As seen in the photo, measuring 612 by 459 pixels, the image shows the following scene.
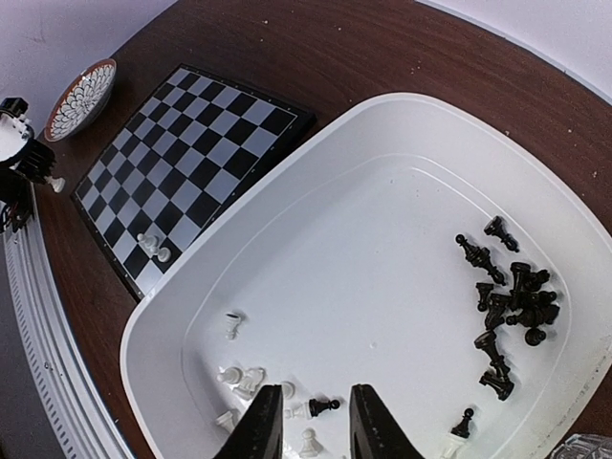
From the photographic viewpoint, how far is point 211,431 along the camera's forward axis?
236mm

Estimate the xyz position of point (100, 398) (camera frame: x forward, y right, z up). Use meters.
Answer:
(0.293, -0.251, -0.204)

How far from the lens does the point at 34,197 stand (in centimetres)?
47.2

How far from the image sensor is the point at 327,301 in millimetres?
276

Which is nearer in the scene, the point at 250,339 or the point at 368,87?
the point at 250,339

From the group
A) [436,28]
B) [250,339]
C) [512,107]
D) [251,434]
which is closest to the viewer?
[251,434]

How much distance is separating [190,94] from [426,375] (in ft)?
1.45

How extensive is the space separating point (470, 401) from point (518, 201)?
6.66 inches

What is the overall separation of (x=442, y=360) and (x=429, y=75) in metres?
0.31

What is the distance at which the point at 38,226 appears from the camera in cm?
43.5

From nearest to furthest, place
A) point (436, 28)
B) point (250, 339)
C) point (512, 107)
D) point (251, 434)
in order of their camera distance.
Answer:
1. point (251, 434)
2. point (250, 339)
3. point (512, 107)
4. point (436, 28)

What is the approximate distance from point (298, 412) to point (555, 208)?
0.26m

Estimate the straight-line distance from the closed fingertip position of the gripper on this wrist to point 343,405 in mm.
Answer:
177

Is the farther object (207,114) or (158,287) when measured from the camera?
(207,114)

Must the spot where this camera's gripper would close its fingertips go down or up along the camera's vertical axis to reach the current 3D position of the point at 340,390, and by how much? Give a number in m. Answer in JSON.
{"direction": "down", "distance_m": 0.081}

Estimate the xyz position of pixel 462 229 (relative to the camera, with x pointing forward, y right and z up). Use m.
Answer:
(0.269, 0.135, -0.002)

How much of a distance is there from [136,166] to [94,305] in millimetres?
190

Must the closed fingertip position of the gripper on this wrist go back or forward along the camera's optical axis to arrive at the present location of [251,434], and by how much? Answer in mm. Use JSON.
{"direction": "back", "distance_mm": 28}

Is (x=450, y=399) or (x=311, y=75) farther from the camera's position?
(x=311, y=75)

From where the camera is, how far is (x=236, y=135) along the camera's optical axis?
35.6 cm

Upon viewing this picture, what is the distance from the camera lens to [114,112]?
482mm

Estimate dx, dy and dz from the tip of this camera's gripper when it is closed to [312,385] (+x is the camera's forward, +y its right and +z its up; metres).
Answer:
(0.160, -0.001, -0.080)

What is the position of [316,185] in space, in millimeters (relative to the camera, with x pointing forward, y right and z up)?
(278, 5, 36)

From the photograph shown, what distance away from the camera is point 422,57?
359 mm

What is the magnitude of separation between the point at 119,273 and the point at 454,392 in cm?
36.4

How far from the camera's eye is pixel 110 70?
20.18 inches

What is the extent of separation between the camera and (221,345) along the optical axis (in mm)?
283
